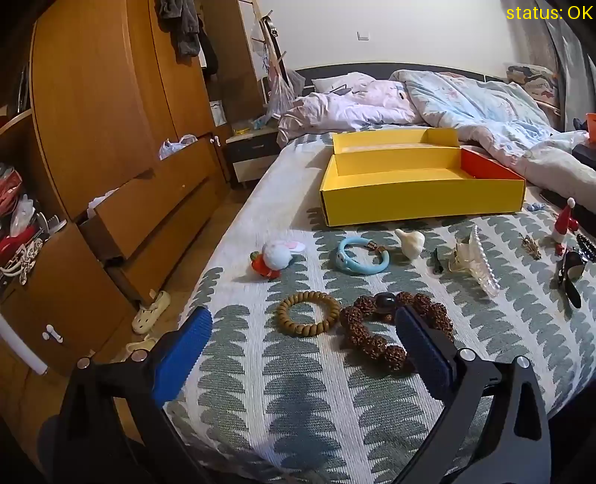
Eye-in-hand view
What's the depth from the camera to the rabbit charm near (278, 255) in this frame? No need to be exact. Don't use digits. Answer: ten inches
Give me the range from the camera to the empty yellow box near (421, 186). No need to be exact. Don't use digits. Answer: ten inches
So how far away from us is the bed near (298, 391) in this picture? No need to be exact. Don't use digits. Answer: six inches
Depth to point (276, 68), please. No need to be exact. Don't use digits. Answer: forty-seven inches
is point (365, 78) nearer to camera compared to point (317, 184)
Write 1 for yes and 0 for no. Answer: 0
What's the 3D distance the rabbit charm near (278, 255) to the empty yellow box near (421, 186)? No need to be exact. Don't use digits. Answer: eight inches
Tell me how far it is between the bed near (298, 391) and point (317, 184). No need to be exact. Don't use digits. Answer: fifteen inches
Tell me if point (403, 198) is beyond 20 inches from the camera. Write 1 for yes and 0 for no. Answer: 0
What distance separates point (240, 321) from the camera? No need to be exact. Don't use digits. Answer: eight inches
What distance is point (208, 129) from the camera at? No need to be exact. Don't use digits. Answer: fifty-six inches
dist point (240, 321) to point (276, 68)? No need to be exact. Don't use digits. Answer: sixty-three inches
